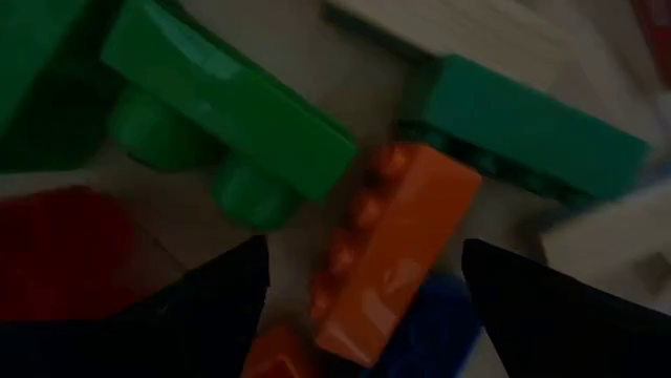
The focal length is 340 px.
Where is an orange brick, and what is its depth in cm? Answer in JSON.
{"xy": [393, 247], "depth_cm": 9.3}
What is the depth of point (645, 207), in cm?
11.8
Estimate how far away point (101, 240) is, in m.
0.108
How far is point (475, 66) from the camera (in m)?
0.087
